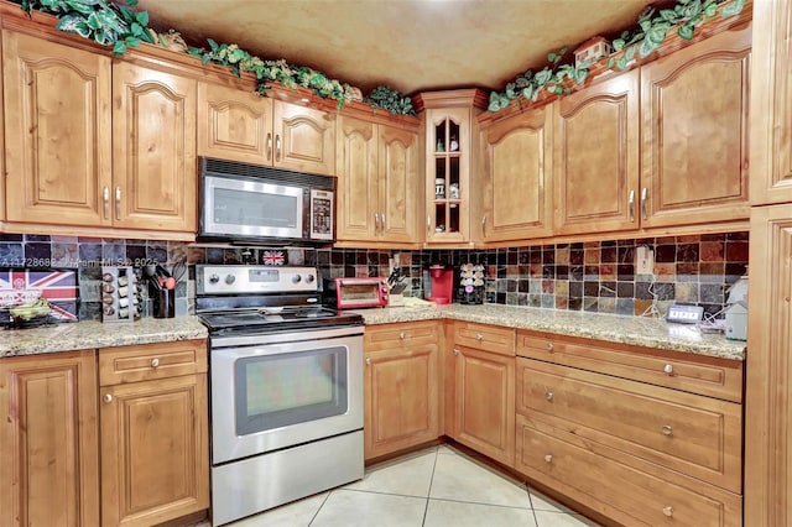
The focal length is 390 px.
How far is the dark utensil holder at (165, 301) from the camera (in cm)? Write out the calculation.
Opposite edges: (163, 288), (163, 318)
Physical size ≈ 15.2 cm
Size in pixels = 318 − 288 = 30 px
Depth = focal length × physical size / size in pixels = 390 × 15.2 / 30 = 197.6 cm
